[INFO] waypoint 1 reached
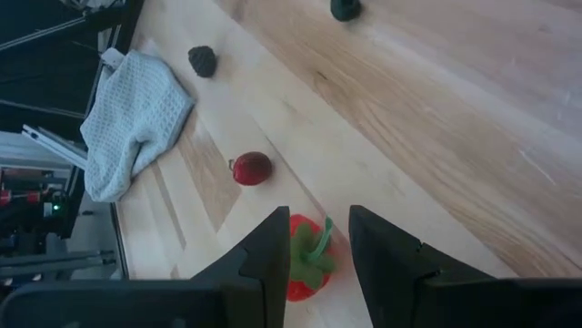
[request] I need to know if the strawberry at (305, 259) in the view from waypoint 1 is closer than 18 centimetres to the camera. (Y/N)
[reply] Y.
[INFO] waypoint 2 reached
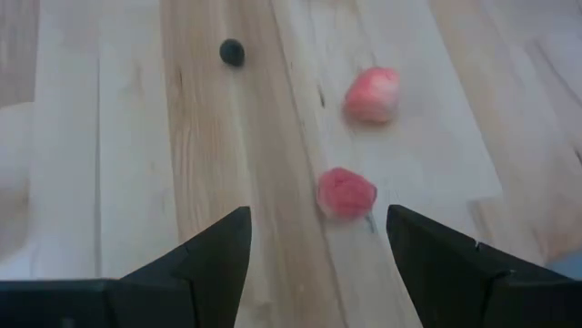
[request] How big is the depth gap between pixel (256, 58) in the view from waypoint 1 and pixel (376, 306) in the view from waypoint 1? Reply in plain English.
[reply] Around 13.8 centimetres deeper.
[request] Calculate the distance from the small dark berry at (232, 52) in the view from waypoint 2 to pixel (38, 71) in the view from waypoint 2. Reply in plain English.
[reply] ~13.5 centimetres
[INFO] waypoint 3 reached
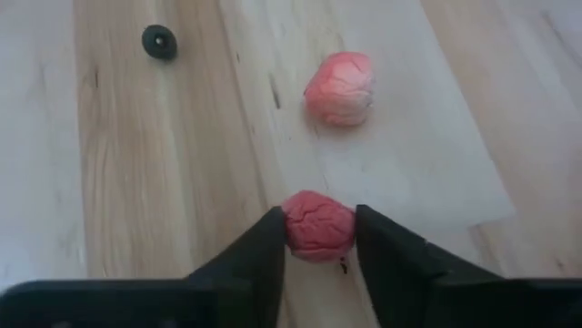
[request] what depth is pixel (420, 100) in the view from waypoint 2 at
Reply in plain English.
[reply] That's 17.2 centimetres.
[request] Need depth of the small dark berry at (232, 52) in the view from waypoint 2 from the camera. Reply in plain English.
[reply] Around 18.0 centimetres.
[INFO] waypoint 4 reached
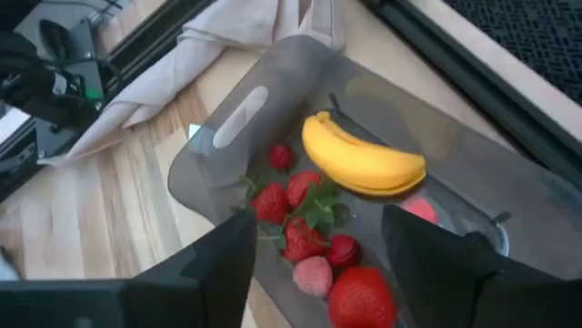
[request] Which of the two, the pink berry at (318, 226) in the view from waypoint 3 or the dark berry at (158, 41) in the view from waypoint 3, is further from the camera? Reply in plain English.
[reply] The dark berry.
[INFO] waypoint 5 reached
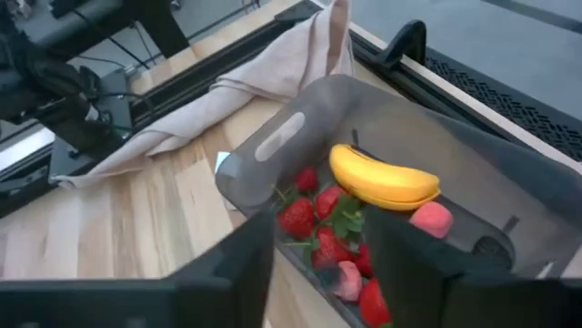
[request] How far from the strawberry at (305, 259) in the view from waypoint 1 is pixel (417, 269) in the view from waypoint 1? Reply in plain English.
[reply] It's about 7.4 centimetres.
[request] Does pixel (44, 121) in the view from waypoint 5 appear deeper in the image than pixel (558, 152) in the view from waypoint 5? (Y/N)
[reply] Y.
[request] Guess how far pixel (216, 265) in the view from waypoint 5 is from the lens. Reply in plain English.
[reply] 6.3 centimetres or so.
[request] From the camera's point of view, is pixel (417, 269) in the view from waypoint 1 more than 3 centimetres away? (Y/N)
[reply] Y.
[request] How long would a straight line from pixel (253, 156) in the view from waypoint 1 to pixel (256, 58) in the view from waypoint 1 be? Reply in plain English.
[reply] Just about 8.2 centimetres.
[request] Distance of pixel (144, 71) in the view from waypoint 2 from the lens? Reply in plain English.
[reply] Approximately 19.1 centimetres.
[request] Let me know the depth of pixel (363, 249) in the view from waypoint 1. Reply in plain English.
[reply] It's roughly 8.8 centimetres from the lens.
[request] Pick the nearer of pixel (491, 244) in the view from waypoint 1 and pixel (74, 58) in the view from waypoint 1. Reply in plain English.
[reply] Pixel (491, 244) in the view from waypoint 1.
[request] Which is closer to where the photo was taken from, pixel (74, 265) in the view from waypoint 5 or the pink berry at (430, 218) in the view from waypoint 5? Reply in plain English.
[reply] Pretty sure it's the pink berry at (430, 218) in the view from waypoint 5.
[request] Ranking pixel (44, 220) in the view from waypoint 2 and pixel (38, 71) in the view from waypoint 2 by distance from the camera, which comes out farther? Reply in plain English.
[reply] Pixel (38, 71) in the view from waypoint 2 is farther.
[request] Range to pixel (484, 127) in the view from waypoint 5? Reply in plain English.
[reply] I'd estimate 25.7 centimetres.
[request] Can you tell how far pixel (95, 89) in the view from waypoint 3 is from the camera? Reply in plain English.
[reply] About 14.3 centimetres from the camera.
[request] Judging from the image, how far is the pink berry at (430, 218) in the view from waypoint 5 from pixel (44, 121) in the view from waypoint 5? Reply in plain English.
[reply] Roughly 42.5 centimetres.
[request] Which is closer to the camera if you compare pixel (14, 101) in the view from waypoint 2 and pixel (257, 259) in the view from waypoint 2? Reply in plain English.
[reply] I'd say pixel (257, 259) in the view from waypoint 2.
